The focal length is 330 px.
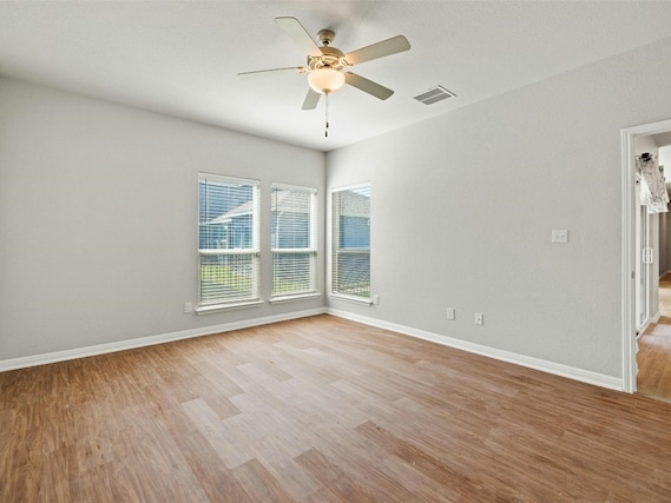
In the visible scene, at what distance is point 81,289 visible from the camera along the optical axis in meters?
3.61

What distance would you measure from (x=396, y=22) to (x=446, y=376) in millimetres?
2960

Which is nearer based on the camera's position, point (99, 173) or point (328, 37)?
point (328, 37)

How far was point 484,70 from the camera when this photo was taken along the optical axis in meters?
2.99

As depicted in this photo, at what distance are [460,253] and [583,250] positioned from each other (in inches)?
47.5

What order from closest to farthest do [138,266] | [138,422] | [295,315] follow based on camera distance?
[138,422] < [138,266] < [295,315]

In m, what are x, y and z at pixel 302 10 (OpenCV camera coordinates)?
(-0.22, -1.65, 2.25)

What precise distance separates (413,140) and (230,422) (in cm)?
382

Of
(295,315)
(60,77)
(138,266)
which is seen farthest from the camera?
(295,315)

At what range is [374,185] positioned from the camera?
16.2 ft

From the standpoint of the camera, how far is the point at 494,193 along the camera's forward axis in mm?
3573

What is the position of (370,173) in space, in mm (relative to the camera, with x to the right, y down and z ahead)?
(542, -1186, 5001)

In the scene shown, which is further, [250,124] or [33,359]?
[250,124]

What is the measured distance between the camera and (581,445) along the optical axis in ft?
6.54

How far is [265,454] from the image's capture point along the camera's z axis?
6.42ft

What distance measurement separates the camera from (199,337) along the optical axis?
435 centimetres

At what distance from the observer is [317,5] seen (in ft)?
7.22

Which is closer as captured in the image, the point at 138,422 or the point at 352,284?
the point at 138,422

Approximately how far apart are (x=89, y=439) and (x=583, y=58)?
469 centimetres

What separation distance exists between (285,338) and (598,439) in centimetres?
320

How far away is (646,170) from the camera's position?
444 centimetres

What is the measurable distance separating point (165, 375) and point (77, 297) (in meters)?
1.43

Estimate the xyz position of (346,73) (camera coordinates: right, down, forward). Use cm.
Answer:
(8, -136, 252)
